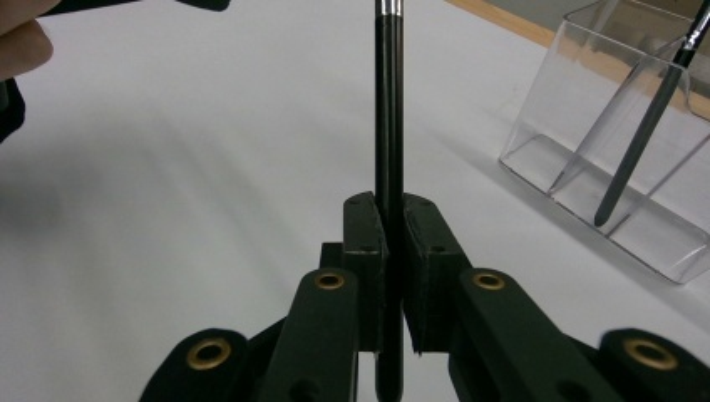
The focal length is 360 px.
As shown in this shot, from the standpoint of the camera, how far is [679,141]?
6.62 inches

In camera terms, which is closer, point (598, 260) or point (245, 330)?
point (245, 330)

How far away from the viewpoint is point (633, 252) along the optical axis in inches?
8.26

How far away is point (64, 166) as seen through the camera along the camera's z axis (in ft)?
0.767

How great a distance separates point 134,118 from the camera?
0.270m

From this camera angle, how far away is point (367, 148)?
26.3cm

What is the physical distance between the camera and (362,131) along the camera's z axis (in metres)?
0.275

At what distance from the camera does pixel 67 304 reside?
0.577 ft

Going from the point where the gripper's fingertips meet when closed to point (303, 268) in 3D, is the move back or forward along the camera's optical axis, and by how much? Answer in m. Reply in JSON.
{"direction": "forward", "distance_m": 0.084}

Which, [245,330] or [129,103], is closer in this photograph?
[245,330]

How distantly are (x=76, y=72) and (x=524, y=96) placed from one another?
38.5cm

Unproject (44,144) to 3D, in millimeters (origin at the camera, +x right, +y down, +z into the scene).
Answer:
(-210, -39, 245)

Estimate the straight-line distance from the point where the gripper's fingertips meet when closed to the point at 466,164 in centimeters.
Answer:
16.5

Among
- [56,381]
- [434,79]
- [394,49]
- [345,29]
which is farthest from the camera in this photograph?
[345,29]

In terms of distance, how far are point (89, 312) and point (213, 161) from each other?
11.3 cm

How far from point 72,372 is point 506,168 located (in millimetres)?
270

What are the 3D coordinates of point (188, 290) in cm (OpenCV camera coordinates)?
(-8.4, 4.5, 18.4)

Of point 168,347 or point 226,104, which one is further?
point 226,104

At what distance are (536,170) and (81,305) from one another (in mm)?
270

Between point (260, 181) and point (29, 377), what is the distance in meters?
0.143

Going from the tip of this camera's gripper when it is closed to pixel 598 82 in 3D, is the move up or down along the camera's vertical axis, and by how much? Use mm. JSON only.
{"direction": "up", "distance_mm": 69}

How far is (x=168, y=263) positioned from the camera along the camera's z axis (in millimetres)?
194

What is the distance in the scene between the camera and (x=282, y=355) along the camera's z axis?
0.051 metres

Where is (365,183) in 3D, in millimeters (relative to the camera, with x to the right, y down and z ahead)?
(8, -12, 241)

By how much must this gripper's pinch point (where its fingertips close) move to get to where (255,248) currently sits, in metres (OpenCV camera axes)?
(-0.064, 0.018, 0.091)

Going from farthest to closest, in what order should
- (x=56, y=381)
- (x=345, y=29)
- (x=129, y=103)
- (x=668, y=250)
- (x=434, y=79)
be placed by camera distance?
(x=345, y=29) → (x=434, y=79) → (x=129, y=103) → (x=668, y=250) → (x=56, y=381)
